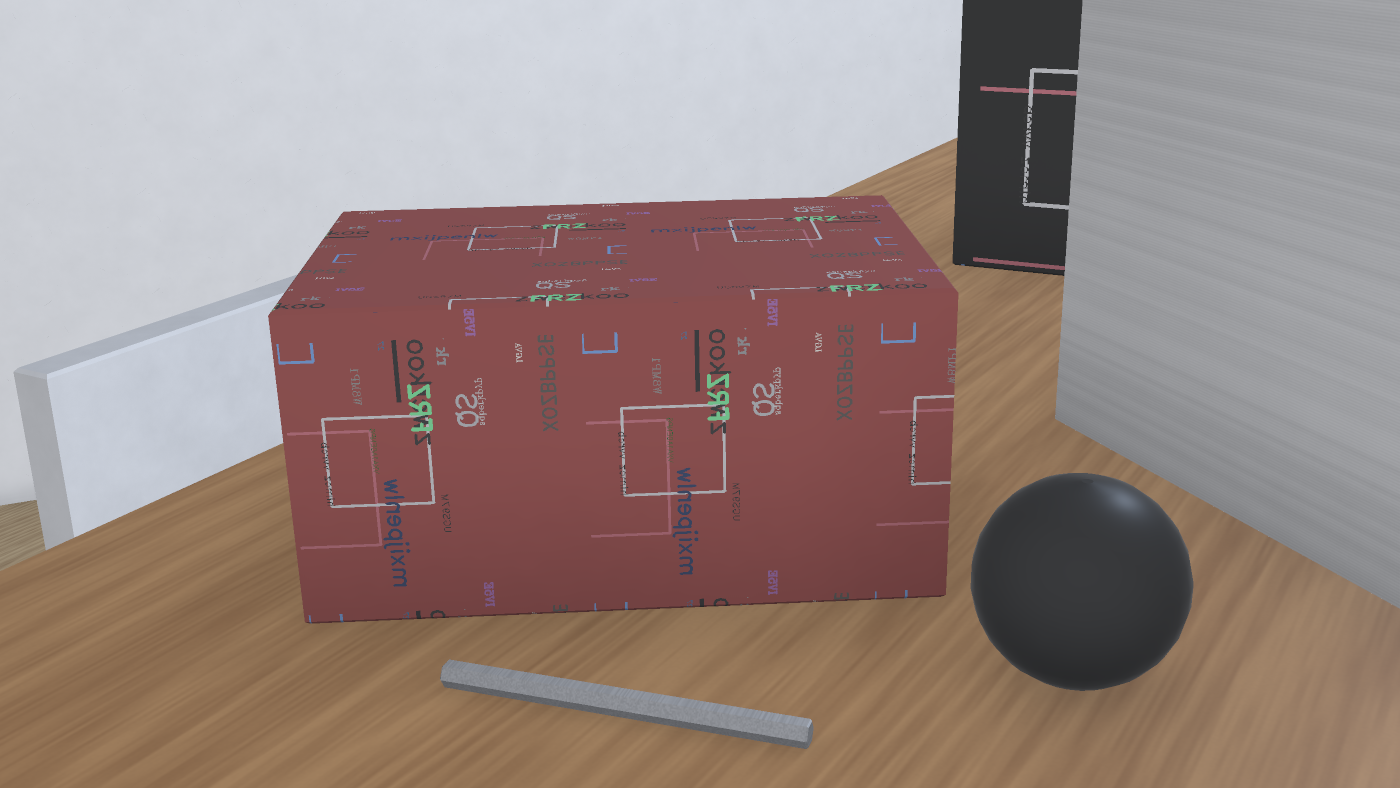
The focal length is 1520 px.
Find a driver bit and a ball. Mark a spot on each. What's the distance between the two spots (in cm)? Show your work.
Driver bit: pixel (629, 704), depth ≈ 27.5 cm
Ball: pixel (1081, 581), depth ≈ 26.2 cm
Gap in the image plane ≈ 8.2 cm
Depth gap = 27.5 − 26.2 = 1.3 cm
Distance = √(gap in the image plane² + depth gap²) = √(8.2² + 1.3²) = 8.3 cm
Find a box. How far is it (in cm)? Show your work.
Position in the image: (616, 408)
Edge pixels: (281, 419), (953, 390)
Size in the image = √((953 − 281)² + (419 − 390)²) = 673 px
True size ≈ 13.2 cm
Depth = focal length × true size ÷ size in the image = 1520 × 13.2 ÷ 673 = 29.8 cm
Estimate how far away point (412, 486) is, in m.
0.303
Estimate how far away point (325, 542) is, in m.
0.306
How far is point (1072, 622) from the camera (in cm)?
26.3
